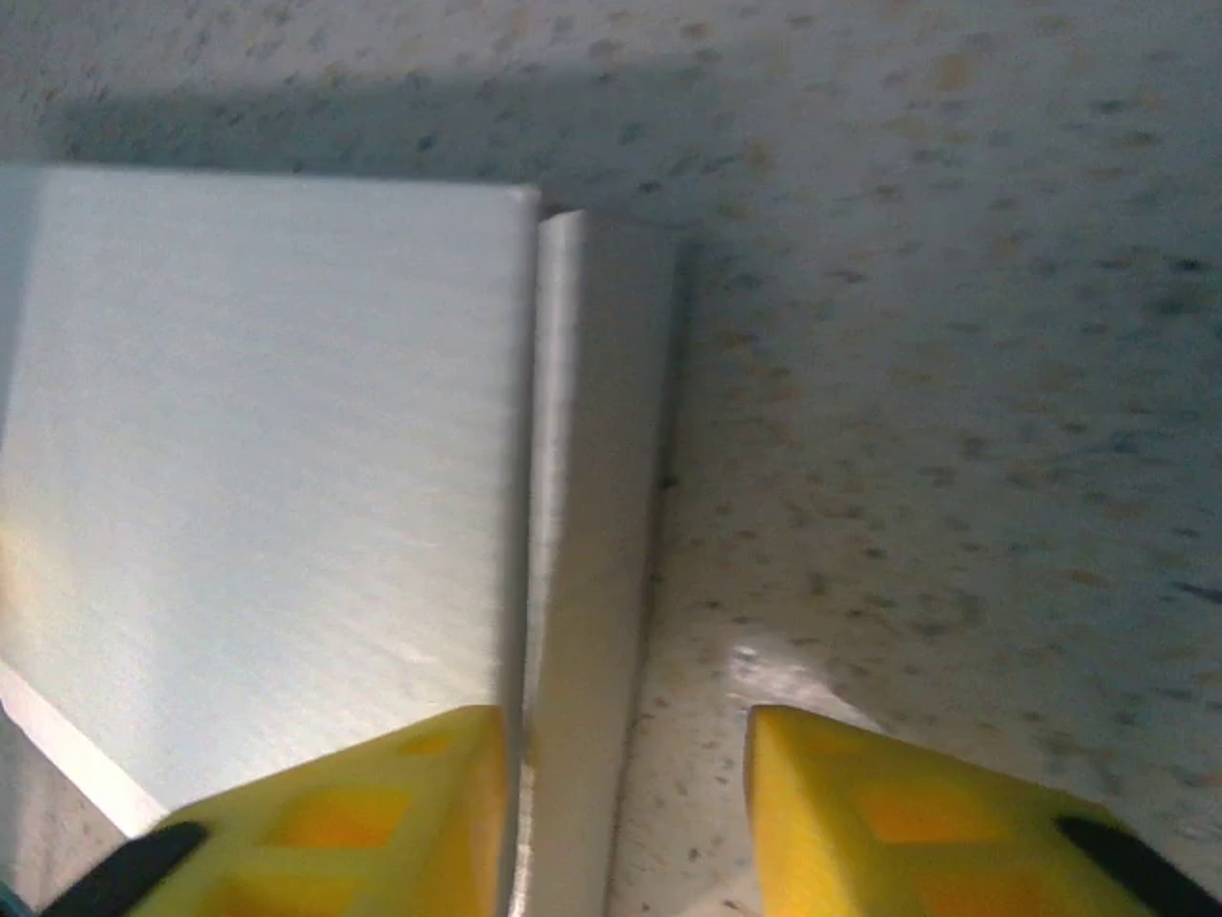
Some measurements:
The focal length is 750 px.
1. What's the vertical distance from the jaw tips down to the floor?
about 0.024 metres
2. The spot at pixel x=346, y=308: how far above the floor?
about 0.028 metres
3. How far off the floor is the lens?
about 0.095 metres
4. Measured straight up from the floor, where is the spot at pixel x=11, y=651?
about 0.031 metres
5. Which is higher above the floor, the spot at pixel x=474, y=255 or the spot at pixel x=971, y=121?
the spot at pixel x=474, y=255
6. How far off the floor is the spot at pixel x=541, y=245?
about 0.027 metres
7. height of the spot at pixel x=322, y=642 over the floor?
about 0.029 metres
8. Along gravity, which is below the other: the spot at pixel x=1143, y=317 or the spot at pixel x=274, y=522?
the spot at pixel x=1143, y=317
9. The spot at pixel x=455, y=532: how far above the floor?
about 0.028 metres
